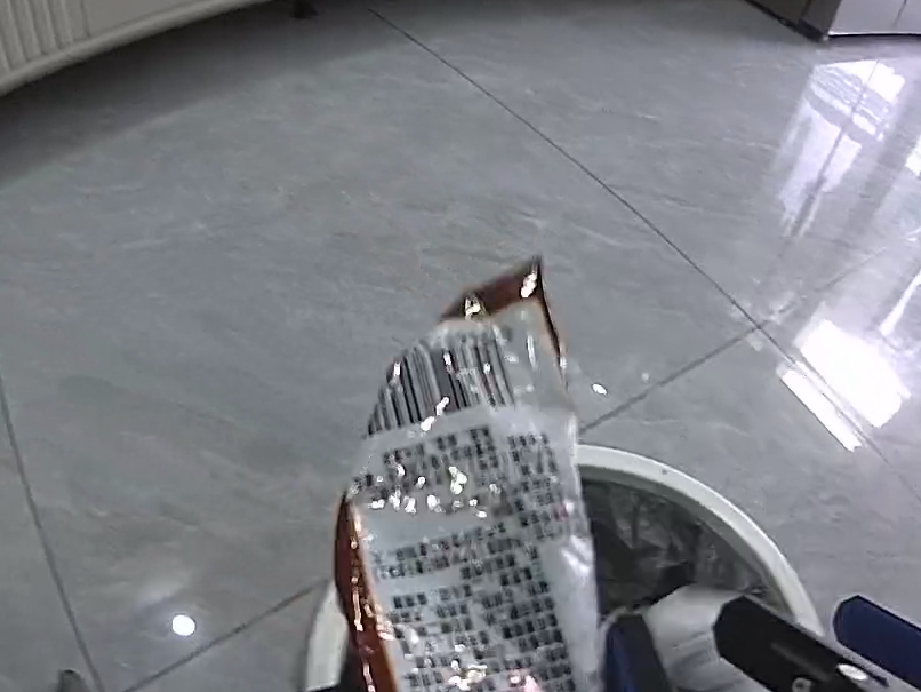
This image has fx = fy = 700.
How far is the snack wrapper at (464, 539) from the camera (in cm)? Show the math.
Physical size ≈ 3.8 cm
Endpoints: (335, 555), (588, 524)
Size in the image = sqrt((588 - 335)^2 + (555 - 524)^2) = 255 px
Depth = focal length * physical size / size in the image = 700 * 3.8 / 255 = 10.4 cm
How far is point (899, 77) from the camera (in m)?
1.41
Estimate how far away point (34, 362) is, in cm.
64.1
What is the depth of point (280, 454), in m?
0.63
